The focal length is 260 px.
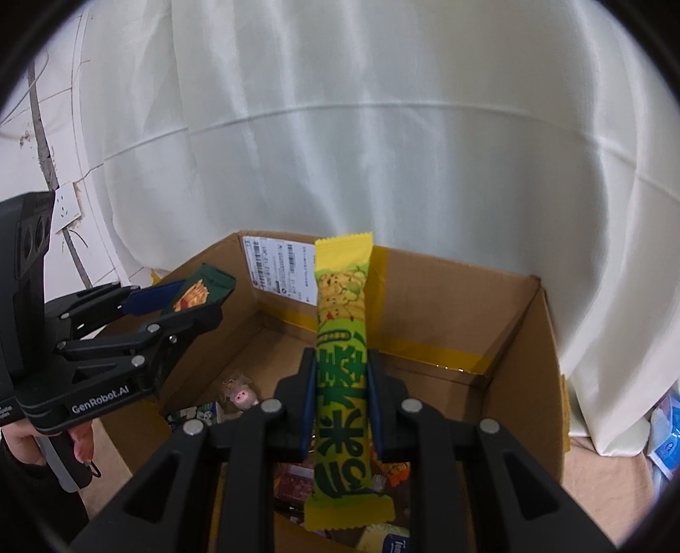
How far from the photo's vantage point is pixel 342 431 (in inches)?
3.50

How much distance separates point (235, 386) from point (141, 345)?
0.202 metres

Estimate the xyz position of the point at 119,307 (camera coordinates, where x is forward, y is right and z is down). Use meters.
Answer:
(0.137, -0.162, 0.015)

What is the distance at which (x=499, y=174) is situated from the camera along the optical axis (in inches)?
6.00

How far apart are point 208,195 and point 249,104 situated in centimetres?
12.8

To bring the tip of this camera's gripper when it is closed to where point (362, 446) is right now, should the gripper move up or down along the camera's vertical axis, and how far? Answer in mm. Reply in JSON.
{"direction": "down", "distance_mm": 25}

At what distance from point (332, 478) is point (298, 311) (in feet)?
0.821

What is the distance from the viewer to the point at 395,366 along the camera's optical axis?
295 mm

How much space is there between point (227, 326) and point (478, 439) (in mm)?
316

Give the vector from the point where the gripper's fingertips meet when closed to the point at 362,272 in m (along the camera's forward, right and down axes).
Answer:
(0.012, 0.010, -0.045)

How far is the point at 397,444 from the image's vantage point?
65 millimetres

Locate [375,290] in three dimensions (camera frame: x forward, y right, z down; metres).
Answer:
(0.252, 0.033, 0.003)

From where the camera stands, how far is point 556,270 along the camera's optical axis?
0.138 metres

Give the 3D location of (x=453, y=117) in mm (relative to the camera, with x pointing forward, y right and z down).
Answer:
(157, 87, -133)

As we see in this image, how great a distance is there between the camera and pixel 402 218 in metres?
0.223

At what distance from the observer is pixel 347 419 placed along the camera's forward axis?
0.302ft

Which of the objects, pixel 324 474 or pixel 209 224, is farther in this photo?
pixel 209 224

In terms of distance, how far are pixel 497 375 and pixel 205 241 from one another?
39.3 centimetres

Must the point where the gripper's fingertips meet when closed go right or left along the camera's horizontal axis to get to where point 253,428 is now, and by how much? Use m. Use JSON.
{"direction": "left", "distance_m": 0.027}

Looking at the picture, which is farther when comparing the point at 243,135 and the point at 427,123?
the point at 243,135

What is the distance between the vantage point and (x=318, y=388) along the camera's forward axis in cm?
10.2

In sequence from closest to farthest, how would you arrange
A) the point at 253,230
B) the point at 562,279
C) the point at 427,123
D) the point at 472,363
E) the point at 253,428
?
the point at 253,428 < the point at 562,279 < the point at 427,123 < the point at 472,363 < the point at 253,230

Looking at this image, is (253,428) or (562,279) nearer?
(253,428)

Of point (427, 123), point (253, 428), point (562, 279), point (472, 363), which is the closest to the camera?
point (253, 428)

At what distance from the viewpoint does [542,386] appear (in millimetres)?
119

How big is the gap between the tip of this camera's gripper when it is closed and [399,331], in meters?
0.146

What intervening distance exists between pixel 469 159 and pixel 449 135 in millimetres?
25
